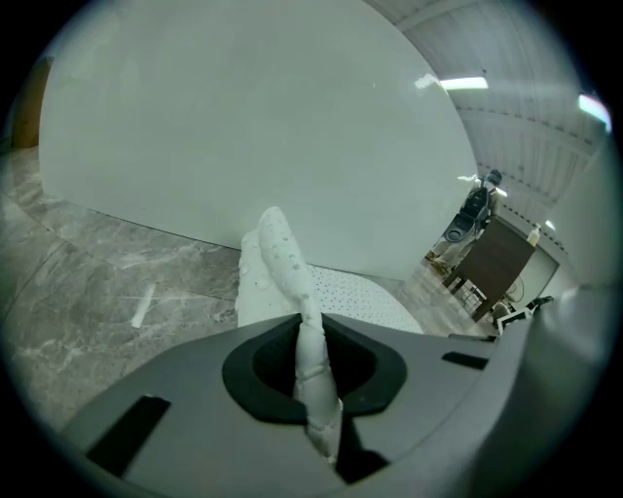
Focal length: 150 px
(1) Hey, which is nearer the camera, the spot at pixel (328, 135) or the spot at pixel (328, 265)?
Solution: The spot at pixel (328, 135)
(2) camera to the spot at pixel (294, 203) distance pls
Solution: 10.0 in
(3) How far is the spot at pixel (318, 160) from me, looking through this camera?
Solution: 8.6 in
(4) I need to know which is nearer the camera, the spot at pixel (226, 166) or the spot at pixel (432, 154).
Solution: The spot at pixel (226, 166)
